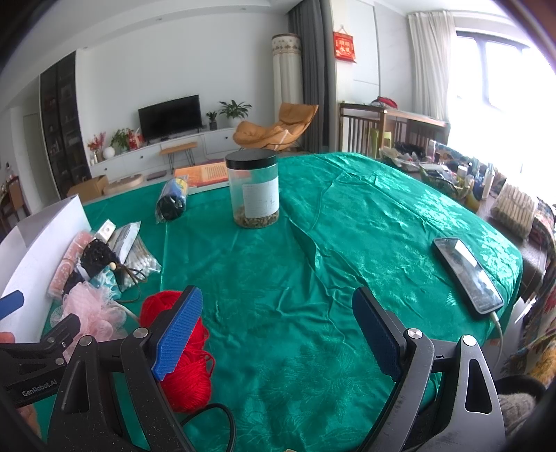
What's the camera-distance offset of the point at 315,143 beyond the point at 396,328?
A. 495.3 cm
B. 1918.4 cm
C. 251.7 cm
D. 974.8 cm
C
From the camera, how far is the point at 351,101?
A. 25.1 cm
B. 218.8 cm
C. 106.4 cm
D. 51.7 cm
B
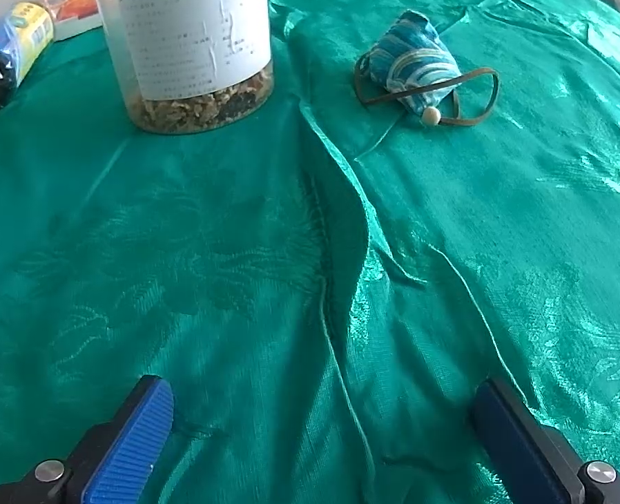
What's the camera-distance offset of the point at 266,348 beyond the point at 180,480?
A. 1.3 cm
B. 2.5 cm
B
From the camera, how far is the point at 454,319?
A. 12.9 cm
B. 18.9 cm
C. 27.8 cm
A
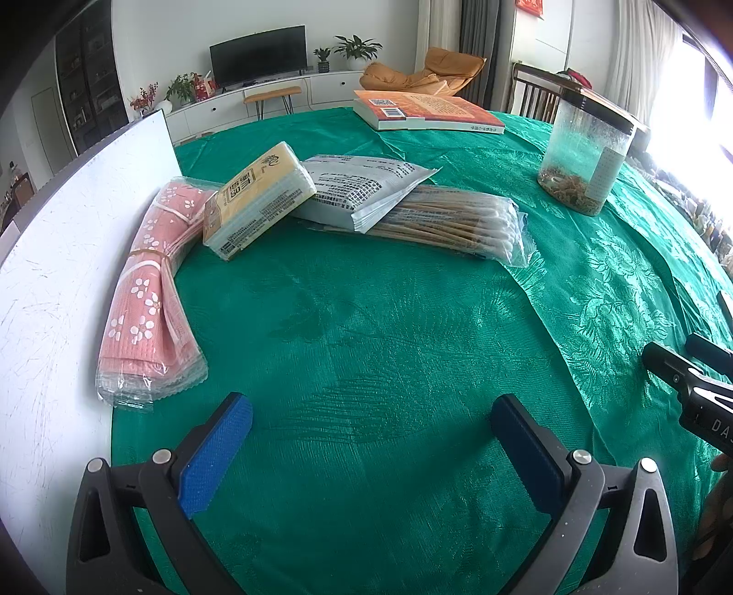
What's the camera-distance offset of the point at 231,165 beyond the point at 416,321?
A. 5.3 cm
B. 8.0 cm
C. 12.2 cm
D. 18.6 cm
C
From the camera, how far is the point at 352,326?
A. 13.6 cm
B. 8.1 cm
A
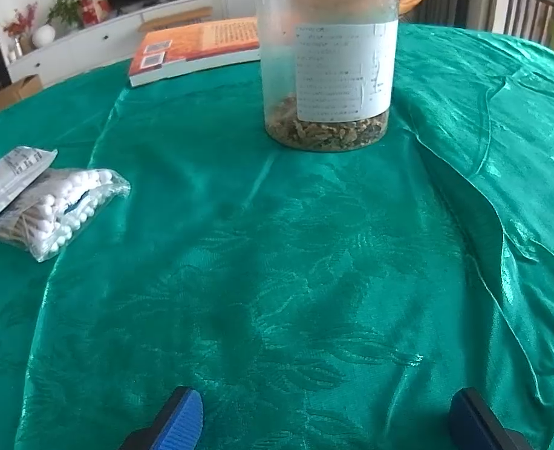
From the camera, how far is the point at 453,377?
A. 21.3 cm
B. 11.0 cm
B
